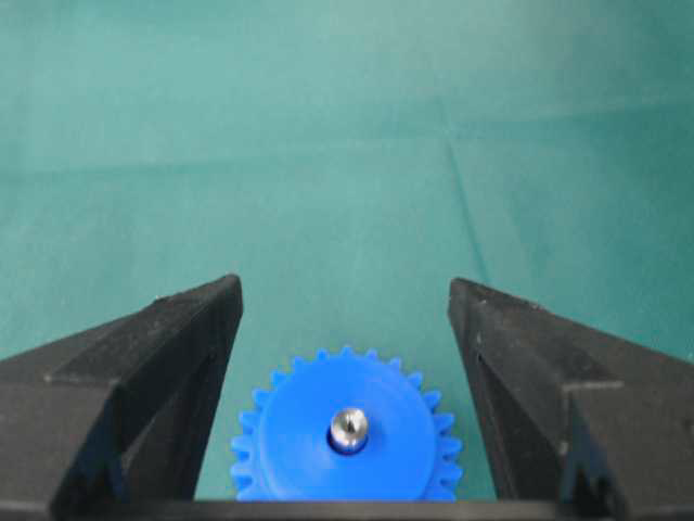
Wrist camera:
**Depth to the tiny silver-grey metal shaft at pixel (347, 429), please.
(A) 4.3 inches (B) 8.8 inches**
(B) 8.8 inches

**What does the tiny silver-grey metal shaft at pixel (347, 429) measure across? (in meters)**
0.012 meters.

